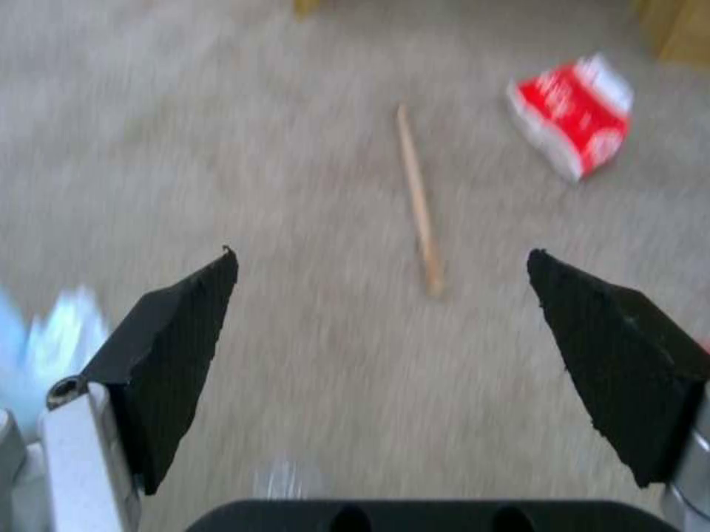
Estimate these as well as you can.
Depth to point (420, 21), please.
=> Approximately 0.699 m.
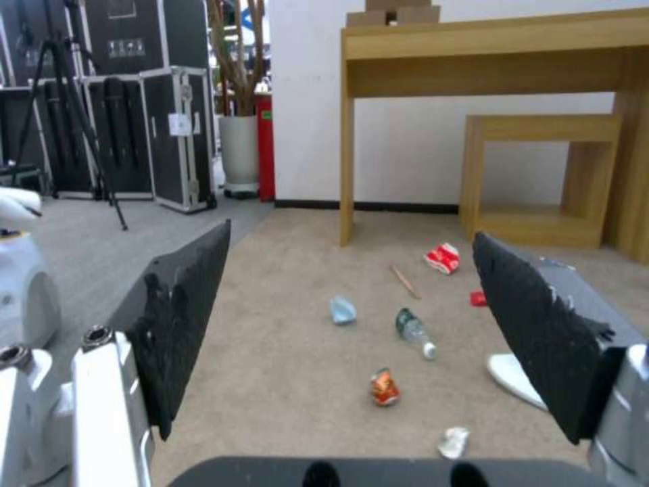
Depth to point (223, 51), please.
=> Approximately 2.524 m.
